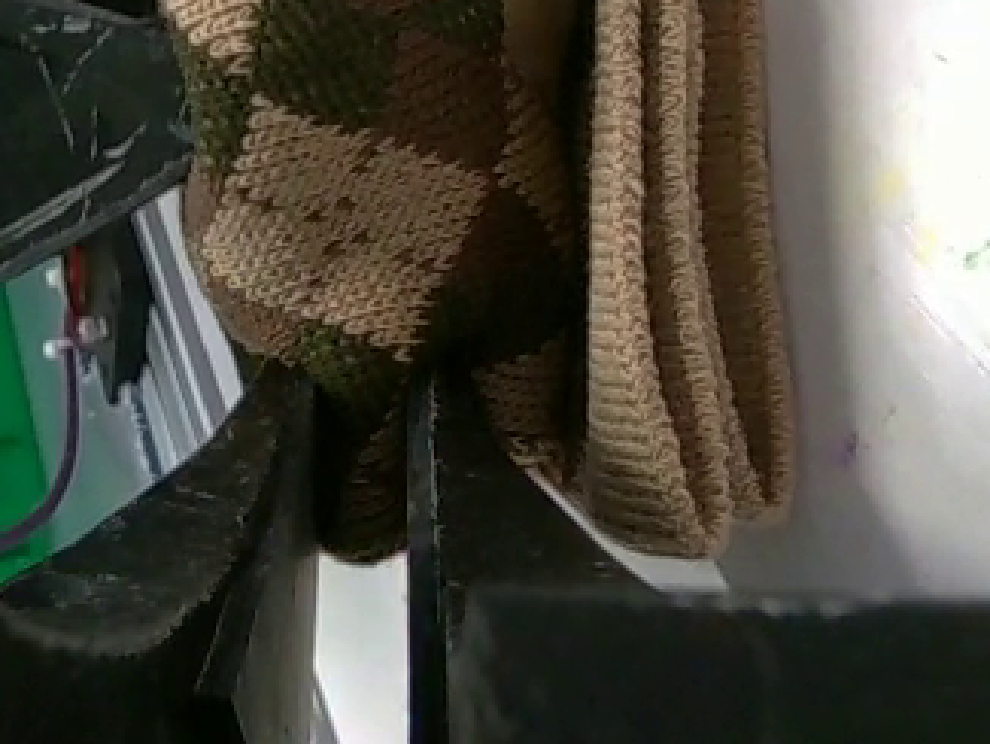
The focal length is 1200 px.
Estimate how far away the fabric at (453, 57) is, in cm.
11.8
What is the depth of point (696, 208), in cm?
12.1
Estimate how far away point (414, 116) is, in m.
0.116
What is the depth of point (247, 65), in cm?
11.2
